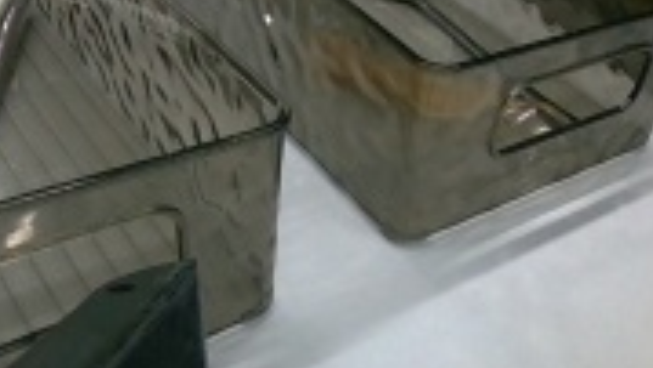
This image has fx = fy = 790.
Say how far the surface at column 570, row 227 is from the surface at column 31, row 286.
distance from the surface at column 570, row 227 to the surface at column 31, row 286 is roughly 19.5 cm
Say how far the surface at column 264, row 169 is from the surface at column 341, row 242.
distance from the surface at column 264, row 169 to the surface at column 341, row 242 is roughly 7.8 cm
Say how far the surface at column 556, row 187 is from the surface at column 439, row 165.
distance from the surface at column 556, row 187 to the surface at column 439, row 165 is roughly 7.8 cm
Report the depth value at the surface at column 570, row 227.
The camera sees the surface at column 570, row 227 at a depth of 30.7 cm.
I need to know: is the surface at column 552, row 12 nearer the camera than the surface at column 556, row 187 is? Return a boolean.
False
Where along the depth axis is the surface at column 264, row 169, counting from the camera?
The estimated depth of the surface at column 264, row 169 from the camera is 22.1 cm.
